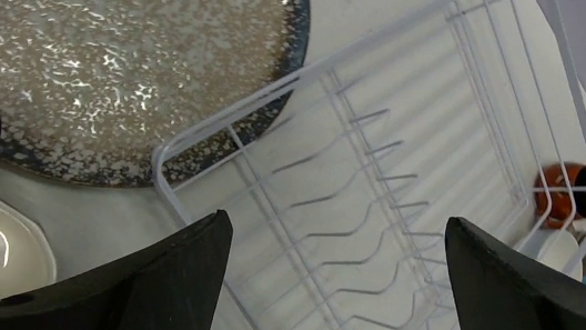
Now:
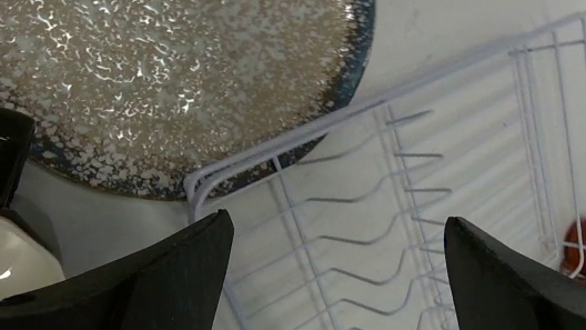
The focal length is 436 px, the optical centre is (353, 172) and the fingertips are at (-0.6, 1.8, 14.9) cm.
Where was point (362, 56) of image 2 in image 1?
[303, 35]
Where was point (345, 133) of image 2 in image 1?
[299, 108]
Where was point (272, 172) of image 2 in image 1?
[235, 150]
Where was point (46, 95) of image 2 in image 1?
[9, 103]
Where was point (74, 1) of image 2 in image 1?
[23, 15]
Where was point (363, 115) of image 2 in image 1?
[312, 86]
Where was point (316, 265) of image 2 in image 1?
[294, 236]
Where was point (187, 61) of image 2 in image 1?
[138, 59]
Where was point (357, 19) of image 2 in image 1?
[293, 2]
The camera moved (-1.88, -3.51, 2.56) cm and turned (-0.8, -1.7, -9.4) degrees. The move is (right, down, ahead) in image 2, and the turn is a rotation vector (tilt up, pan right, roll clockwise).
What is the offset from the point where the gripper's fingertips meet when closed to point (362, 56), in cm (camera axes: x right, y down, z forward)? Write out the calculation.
Match in image 1: (303, 35)
Lens distortion: small
Corrected for the turn = (303, 35) rotated by (0.8, 1.7, 9.4) degrees = (339, 23)
Shift in y = 23 - 56 = -33 px
Pixels from centre = 23 - 172 = -149 px
Depth = (focal length * move down - pixels from centre * move ahead) / shift = (436 * (-3.51) - (-149) * 2.56) / (-33) = (-1530.36 - (-381.44)) / (-33) = -1148.92 / (-33) = 34.8 cm
Right of the camera = (x - centre x) * depth / focal length = (362 - 353) * 34.8 / 436 = 0.7 cm
Down from the camera = (y - centre y) * depth / focal length = (56 - 172) * 34.8 / 436 = -9.3 cm
From the fingertips = (right, down, depth) - fingertips = (0.7, -9.3, 34.8) - (-0.6, 1.8, 14.9) = (1.3, -11.1, 19.9) cm
Between the fingers? no
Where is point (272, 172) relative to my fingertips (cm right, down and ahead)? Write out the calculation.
Match in image 1: (235, 150)
Lens distortion: small
Corrected for the turn = (235, 150) rotated by (0.8, 1.7, 9.4) degrees = (254, 126)
Shift in y = 126 - 172 = -46 px
Pixels from centre = 126 - 172 = -46 px
Depth = (focal length * move down - pixels from centre * move ahead) / shift = (436 * (-3.51) - (-46) * 2.56) / (-46) = (-1530.36 - (-117.76)) / (-46) = -1412.6 / (-46) = 30.7 cm
Right of the camera = (x - centre x) * depth / focal length = (272 - 353) * 30.7 / 436 = -5.7 cm
Down from the camera = (y - centre y) * depth / focal length = (172 - 172) * 30.7 / 436 = 0.0 cm
From the fingertips = (right, down, depth) - fingertips = (-5.7, 0.0, 30.7) - (-0.6, 1.8, 14.9) = (-5.1, -1.8, 15.8) cm
Between the fingers? no
